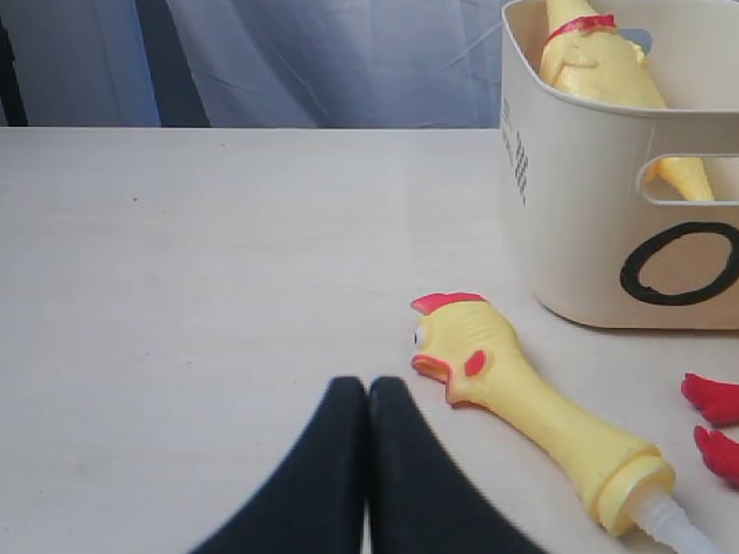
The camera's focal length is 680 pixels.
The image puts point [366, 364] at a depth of 0.41 m.
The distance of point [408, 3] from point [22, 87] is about 0.58 m.
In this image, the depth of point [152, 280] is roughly 0.48 m.
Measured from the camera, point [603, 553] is 0.30 m away.
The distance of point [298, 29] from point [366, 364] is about 0.59 m.
